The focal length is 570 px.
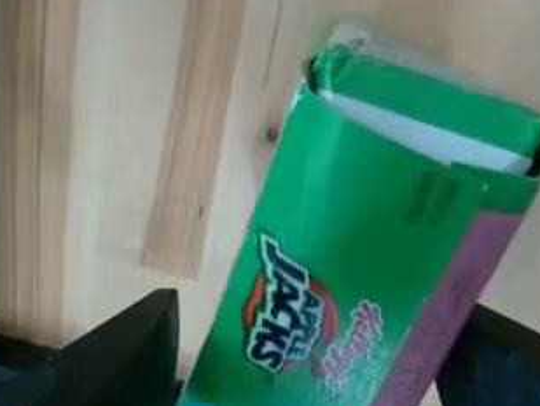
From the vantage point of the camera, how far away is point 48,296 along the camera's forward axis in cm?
24.0

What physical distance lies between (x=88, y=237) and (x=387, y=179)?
7.01 inches

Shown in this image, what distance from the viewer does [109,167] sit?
21.7 cm

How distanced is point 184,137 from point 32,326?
11.3cm

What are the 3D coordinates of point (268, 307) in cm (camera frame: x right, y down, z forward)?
(0.0, 1.5, 8.4)

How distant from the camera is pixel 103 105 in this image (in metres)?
0.210

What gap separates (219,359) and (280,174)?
3.1cm

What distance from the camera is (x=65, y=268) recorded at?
23.5 cm

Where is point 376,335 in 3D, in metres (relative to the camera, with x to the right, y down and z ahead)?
(0.016, 0.019, 0.082)

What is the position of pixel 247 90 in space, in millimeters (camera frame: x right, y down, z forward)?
(-8, -40, 202)

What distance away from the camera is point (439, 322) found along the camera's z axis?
8.2cm

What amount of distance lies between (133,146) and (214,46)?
0.049m

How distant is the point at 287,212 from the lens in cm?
8.0

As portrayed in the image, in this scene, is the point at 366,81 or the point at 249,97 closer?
the point at 366,81

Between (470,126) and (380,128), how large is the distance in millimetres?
12

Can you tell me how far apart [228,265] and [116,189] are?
0.053 m

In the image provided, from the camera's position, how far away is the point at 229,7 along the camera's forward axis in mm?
193

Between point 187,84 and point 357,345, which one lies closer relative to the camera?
point 357,345

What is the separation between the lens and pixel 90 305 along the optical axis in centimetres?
23.9

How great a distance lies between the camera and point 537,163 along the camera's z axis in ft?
0.256

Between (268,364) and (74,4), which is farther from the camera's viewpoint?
(74,4)
